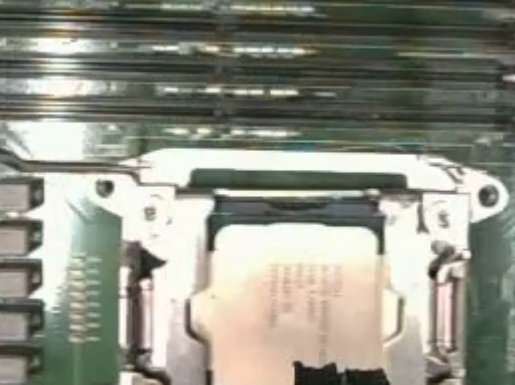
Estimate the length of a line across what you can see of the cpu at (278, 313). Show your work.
Real span ≈ 4.6 cm
Endpoints: (189, 313), (381, 313)
Span in the image = 381 - 189 = 192 px
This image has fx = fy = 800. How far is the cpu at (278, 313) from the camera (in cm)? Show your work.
Distance = focal length · real span / span in the image = 800 · 4.6 / 192 = 19.2 cm
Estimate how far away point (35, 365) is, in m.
0.19
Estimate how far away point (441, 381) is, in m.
0.19
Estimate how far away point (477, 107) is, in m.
0.20
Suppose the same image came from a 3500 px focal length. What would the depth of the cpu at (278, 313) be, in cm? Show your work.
Distance = focal length · real span / span in the image = 3500 · 4.6 / 192 = 83.9 cm
